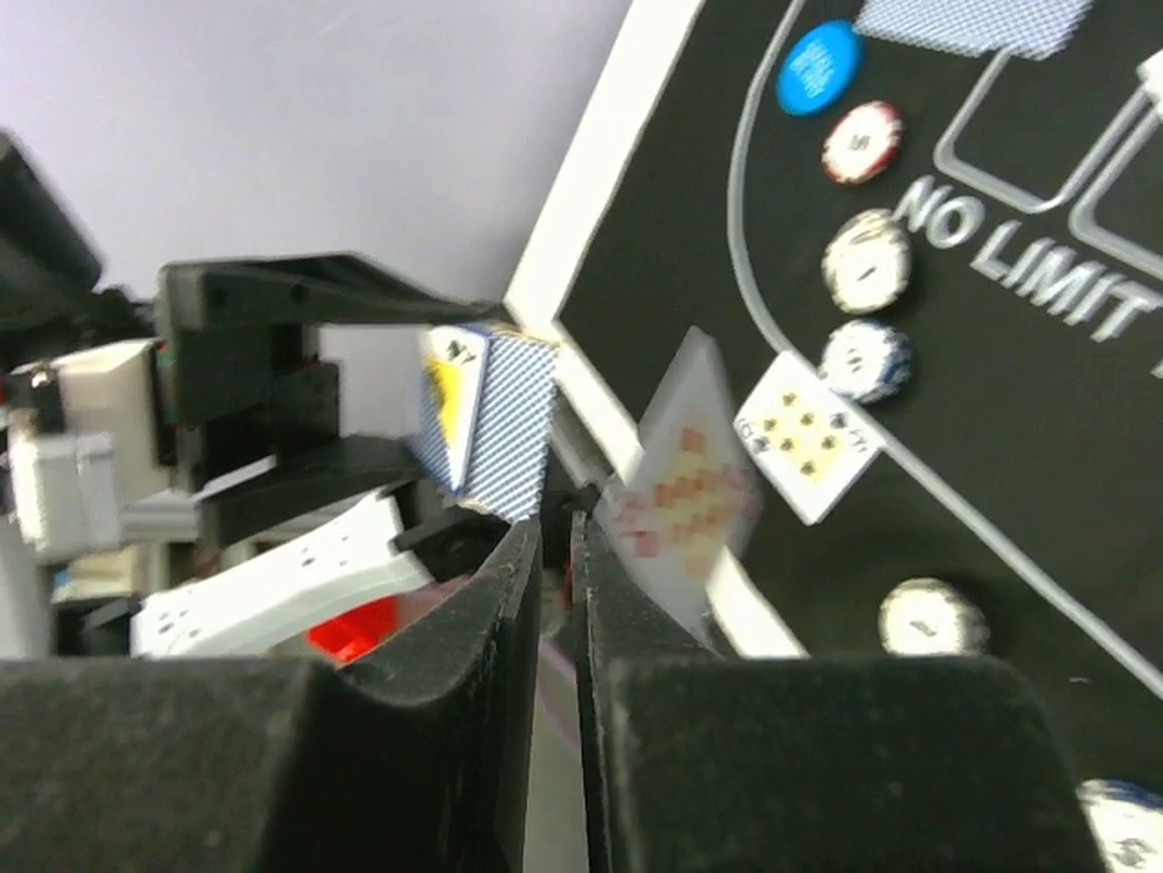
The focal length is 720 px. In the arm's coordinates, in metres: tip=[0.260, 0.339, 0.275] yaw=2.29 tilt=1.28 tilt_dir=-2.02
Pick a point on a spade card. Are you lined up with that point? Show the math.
Spade card: at (805, 437)
Spot straight below the gripper: (1049, 555)
Gap right in the picture ≈ -0.119 m
Gap up in the picture ≈ 0.072 m
Picture right, in the arm's axes = (cos(yaw), sin(yaw)) = (cos(2.29), sin(2.29)) = (-0.659, 0.752)
Picture up, in the arm's axes = (-sin(yaw), cos(yaw)) = (-0.752, -0.659)
Move = gap right · picture right + gap up · picture up = -0.119 · (-0.659, 0.752) + 0.072 · (-0.752, -0.659) = (0.024, -0.137) m
Target = tip + move = (0.260, 0.339) + (0.024, -0.137) = (0.284, 0.202) m
Length of the move = √(0.024² + (-0.137)²) = 0.139 m
Lined up (within 0.02 m)? 0.139 ≥ 0.02, so no
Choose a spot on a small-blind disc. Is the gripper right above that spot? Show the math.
Small-blind disc: at (862, 144)
Spot straight below the gripper: (1049, 555)
Gap right in the picture ≈ -0.057 m
Gap up in the picture ≈ 0.222 m
Picture right, in the arm's axes = (cos(yaw), sin(yaw)) = (cos(2.29), sin(2.29)) = (-0.659, 0.752)
Picture up, in the arm's axes = (-sin(yaw), cos(yaw)) = (-0.752, -0.659)
Move = gap right · picture right + gap up · picture up = -0.057 · (-0.659, 0.752) + 0.222 · (-0.752, -0.659) = (-0.129, -0.189) m
Target = tip + move = (0.260, 0.339) + (-0.129, -0.189) = (0.131, 0.150) m
Length of the move = √((-0.129)² + (-0.189)²) = 0.229 m
Lined up (within 0.02 m)? 0.229 ≥ 0.02, so no
